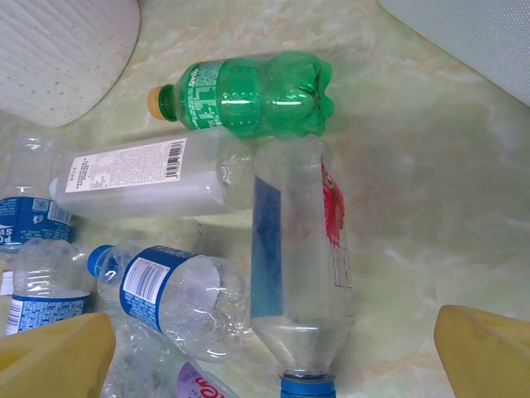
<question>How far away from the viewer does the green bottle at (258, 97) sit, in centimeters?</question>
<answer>About 21.8 centimeters.</answer>
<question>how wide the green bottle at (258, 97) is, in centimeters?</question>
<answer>Looks like 5.6 centimeters.</answer>
